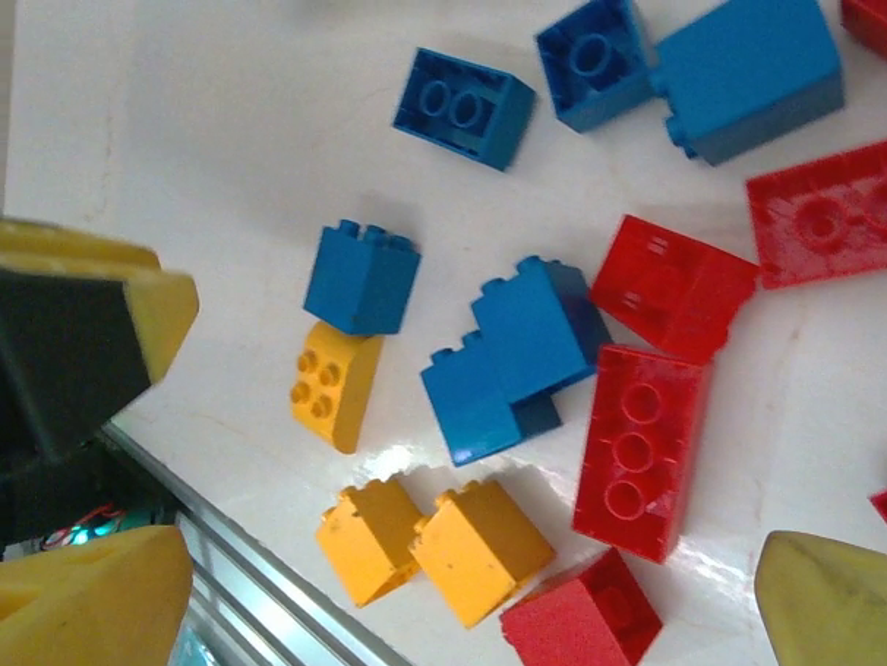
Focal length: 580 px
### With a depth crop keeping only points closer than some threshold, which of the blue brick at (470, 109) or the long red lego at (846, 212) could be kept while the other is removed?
the long red lego

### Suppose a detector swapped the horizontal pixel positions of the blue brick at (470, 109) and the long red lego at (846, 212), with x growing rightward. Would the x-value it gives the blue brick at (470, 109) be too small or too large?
too large

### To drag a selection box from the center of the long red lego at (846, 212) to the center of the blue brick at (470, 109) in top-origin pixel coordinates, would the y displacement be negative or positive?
negative

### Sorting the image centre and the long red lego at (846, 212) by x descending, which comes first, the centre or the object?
the object

